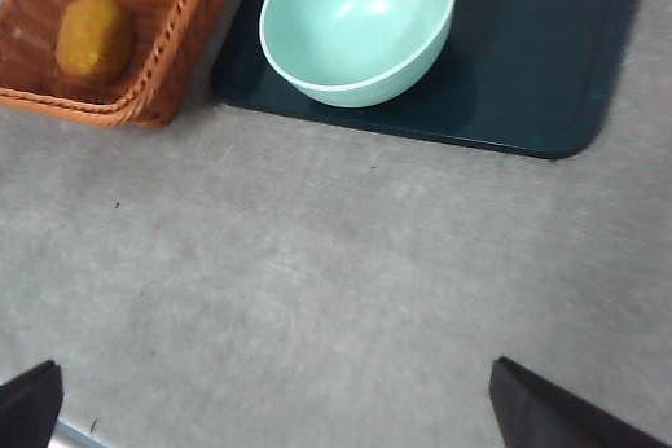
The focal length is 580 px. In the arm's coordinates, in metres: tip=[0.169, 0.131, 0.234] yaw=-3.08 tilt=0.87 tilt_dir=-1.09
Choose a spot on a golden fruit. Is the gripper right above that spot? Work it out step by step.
Golden fruit: at (93, 38)
Where the gripper would land: (454, 445)
Gap right in the picture: about -0.217 m
Gap up in the picture: about 0.285 m
Picture right, in the arm's axes = (cos(yaw), sin(yaw)) = (cos(-3.08), sin(-3.08)) = (-0.998, -0.062)
Picture up, in the arm's axes = (-sin(yaw), cos(yaw)) = (0.062, -0.998)
Move = gap right * picture right + gap up * picture up = -0.217 * (-0.998, -0.062) + 0.285 * (0.062, -0.998) = (0.234, -0.271) m
Goal = tip + move = (0.169, 0.131) + (0.234, -0.271) = (0.403, -0.140) m
Length of the move = sqrt(0.234^2 + (-0.271)^2) = 0.358 m
Lined up (within 0.02 m)? 0.358 >= 0.02, so no
